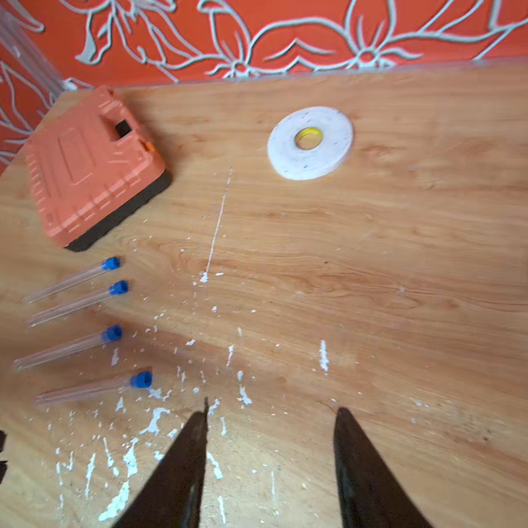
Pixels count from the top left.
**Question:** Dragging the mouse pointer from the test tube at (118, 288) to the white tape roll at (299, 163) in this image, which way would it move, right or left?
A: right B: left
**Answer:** A

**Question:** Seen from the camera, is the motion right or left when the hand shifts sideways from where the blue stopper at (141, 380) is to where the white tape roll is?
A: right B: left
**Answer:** A

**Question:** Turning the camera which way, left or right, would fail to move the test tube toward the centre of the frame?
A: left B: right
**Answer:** B

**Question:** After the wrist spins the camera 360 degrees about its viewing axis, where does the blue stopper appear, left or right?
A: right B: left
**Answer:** B

